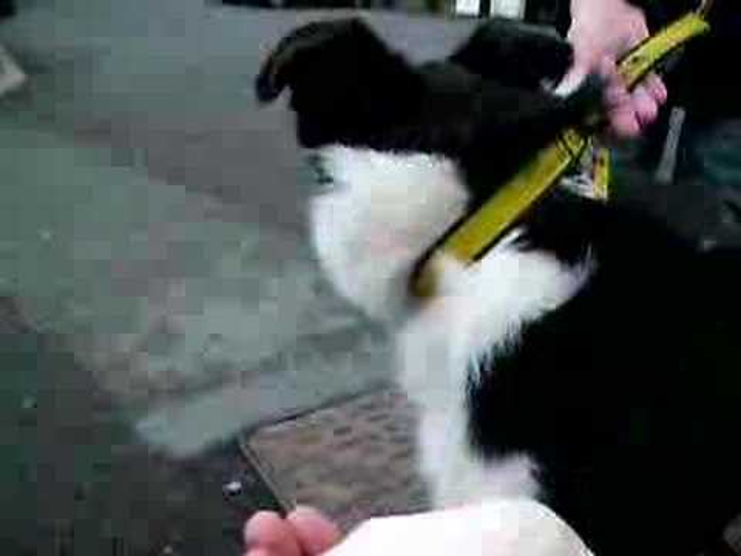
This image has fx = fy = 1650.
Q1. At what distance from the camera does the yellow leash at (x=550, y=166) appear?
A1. 1.20 m.

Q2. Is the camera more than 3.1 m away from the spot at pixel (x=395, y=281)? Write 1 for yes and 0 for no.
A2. 0

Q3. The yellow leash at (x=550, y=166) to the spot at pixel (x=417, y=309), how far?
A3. 0.16 m.

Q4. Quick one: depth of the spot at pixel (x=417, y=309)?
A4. 1.27 m.

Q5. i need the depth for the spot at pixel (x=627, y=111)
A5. 1.22 m.

